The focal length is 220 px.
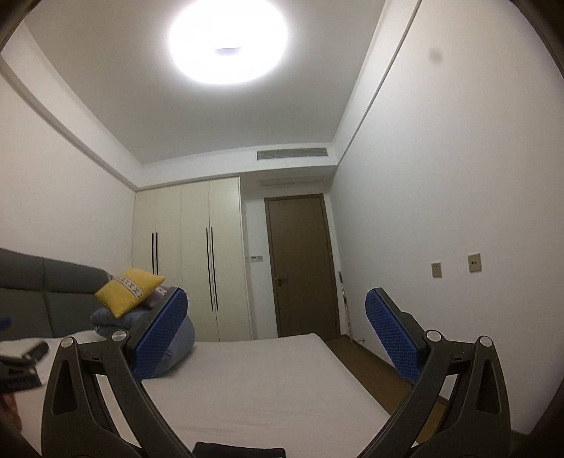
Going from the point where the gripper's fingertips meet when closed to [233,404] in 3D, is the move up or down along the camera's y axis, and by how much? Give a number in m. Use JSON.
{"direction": "down", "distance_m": 0.704}

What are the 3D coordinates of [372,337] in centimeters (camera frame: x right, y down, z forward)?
(129.0, 142.3, 251.2)

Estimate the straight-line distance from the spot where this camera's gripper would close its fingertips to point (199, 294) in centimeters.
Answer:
277.1

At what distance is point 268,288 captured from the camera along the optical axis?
3446mm

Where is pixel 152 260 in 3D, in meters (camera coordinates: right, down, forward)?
(-1.723, 0.377, 2.633)

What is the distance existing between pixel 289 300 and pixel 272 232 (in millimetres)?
1171

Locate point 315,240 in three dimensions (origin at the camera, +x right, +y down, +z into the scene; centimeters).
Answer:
(65.7, 13.1, 372.6)

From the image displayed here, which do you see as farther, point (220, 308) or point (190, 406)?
point (220, 308)

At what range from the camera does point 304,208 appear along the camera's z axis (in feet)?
12.703

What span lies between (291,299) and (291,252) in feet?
2.564

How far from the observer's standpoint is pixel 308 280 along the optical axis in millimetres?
3522

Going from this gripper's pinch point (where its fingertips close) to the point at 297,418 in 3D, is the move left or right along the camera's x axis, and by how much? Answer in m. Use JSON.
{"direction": "right", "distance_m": 0.072}

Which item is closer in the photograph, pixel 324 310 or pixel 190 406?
pixel 190 406

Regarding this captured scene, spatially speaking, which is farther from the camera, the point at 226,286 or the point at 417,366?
the point at 226,286

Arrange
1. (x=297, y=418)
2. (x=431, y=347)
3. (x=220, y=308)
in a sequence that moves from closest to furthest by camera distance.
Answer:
(x=431, y=347)
(x=297, y=418)
(x=220, y=308)

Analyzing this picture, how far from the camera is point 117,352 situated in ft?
0.184

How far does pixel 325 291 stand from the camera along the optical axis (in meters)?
3.498

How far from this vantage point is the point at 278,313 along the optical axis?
10.958 feet

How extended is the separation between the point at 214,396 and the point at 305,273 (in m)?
2.886

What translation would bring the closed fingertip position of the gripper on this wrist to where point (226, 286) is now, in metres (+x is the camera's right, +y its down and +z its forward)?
(-0.652, 0.651, 2.546)

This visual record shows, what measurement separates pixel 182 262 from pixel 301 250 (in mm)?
1931

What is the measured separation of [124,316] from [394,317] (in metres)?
1.397

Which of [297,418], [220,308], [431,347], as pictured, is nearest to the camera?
[431,347]

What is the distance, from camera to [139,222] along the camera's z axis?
2775 mm

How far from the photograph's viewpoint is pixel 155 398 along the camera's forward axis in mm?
672

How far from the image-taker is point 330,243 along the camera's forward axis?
3740 millimetres

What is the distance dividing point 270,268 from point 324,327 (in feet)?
4.490
